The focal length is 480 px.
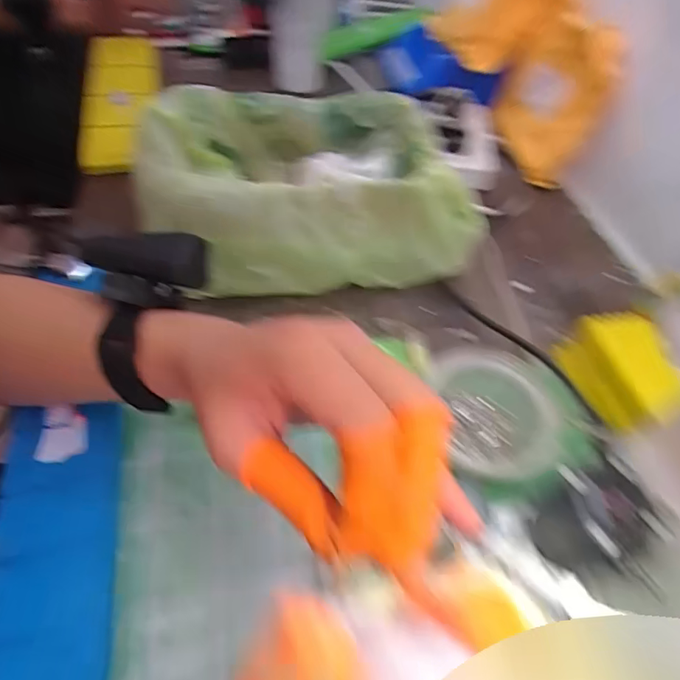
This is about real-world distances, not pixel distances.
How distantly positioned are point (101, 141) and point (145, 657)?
0.59m

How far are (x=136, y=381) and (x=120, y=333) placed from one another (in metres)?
0.03

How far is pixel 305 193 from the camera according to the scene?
1.302ft

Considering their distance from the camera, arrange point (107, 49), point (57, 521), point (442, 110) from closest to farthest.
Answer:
point (57, 521), point (442, 110), point (107, 49)

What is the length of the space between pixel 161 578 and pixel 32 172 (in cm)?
83.2

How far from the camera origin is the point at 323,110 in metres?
0.46

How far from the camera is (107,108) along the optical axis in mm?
635

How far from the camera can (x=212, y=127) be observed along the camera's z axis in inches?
17.76

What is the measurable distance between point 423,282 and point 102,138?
0.47 m

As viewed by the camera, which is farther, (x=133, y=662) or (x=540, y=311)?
(x=540, y=311)

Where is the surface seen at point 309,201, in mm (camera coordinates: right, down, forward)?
(-25, -114, 400)

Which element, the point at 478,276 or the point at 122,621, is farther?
the point at 478,276

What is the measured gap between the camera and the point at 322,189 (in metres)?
0.40

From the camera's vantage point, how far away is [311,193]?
395 millimetres

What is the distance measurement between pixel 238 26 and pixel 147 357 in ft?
2.55

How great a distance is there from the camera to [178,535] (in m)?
0.32

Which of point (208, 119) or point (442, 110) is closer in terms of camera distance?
point (208, 119)

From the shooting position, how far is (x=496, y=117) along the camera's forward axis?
671 millimetres

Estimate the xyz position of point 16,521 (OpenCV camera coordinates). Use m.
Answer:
(-0.199, 0.111, 0.297)

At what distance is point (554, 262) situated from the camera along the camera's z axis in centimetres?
56.0

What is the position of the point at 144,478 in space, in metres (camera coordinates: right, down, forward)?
(-0.137, 0.096, 0.337)

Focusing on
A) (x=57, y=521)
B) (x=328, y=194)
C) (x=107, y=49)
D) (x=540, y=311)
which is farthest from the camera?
(x=107, y=49)

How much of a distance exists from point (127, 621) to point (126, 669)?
25 mm
